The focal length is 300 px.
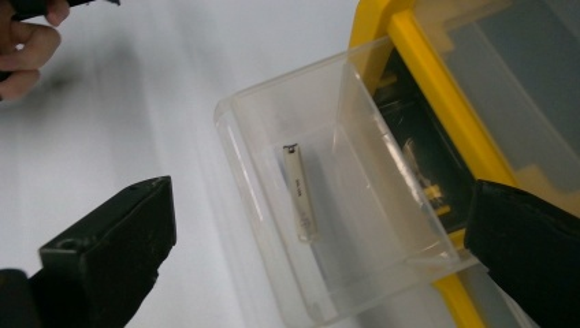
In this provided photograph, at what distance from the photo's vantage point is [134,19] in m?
0.309

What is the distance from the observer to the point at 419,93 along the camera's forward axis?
23.0 cm

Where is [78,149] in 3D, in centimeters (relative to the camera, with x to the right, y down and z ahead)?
(-18.8, -1.3, 26.4)

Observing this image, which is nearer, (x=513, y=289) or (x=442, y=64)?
(x=513, y=289)

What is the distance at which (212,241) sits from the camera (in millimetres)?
234

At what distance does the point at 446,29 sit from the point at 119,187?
258mm

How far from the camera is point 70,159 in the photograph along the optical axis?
0.261 m

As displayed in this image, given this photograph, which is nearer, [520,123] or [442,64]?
[520,123]

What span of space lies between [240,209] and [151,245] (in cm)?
16.8

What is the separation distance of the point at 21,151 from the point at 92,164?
0.231ft

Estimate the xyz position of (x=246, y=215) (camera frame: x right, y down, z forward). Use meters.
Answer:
(-0.034, 0.041, 0.239)

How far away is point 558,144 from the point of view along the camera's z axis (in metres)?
0.098

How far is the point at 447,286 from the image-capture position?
196 millimetres

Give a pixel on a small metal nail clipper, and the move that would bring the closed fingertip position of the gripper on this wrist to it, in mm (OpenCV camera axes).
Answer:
[298,193], offset (-2, 14, 98)

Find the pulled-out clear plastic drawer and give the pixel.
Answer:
(328,205)

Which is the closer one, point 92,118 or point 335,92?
point 335,92

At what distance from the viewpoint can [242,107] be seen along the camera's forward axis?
0.539 feet

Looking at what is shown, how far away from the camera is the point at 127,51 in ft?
0.971
